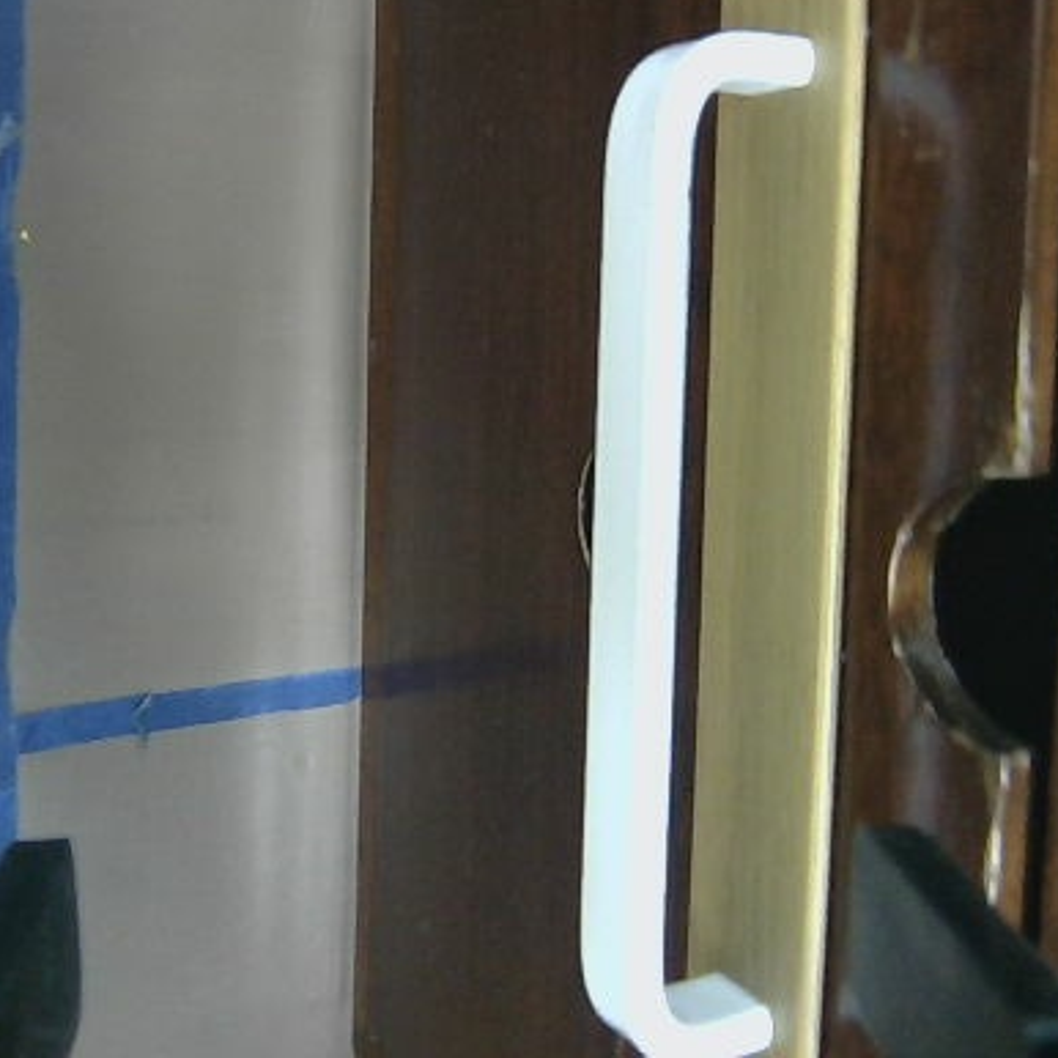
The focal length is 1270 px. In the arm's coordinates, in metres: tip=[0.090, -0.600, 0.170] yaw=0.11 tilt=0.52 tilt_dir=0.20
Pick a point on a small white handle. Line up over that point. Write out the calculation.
Small white handle: pixel (692, 1018)
Spot straight below the gripper: (52, 602)
Error right in the picture ≈ 0.061 m
Error up in the picture ≈ -0.049 m
Picture right, in the arm's axes = (cos(yaw), sin(yaw)) = (cos(0.11), sin(0.11)) = (0.994, 0.110)
Picture up, in the arm's axes = (-sin(yaw), cos(yaw)) = (-0.110, 0.994)
Move = error right * picture right + error up * picture up = 0.061 * (0.994, 0.110) + (-0.049) * (-0.110, 0.994) = (0.066, -0.042) m
Goal = tip + move = (0.090, -0.600) + (0.066, -0.042) = (0.156, -0.642) m
Length of the move = sqrt(0.066^2 + (-0.042)^2) = 0.078 m
Lined up already (within 0.02 m)? 0.078 >= 0.02, so no
